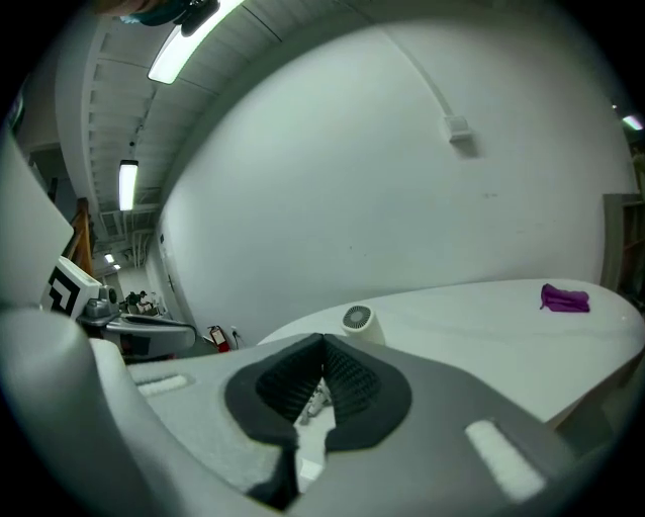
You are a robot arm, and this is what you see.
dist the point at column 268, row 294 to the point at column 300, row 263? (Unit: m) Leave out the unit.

0.356

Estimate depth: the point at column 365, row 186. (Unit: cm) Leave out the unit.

58.1

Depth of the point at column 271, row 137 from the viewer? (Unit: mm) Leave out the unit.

717

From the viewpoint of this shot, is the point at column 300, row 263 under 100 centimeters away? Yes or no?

yes

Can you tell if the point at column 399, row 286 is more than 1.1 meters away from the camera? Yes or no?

no

